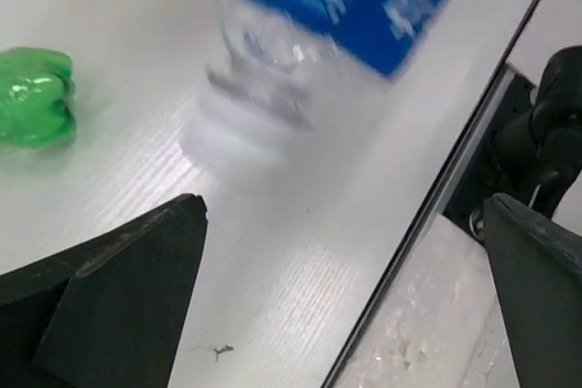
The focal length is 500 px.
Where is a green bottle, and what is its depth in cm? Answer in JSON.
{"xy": [9, 95], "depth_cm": 28.6}
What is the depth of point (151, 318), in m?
0.113
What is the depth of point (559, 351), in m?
0.094
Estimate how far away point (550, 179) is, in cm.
47.3
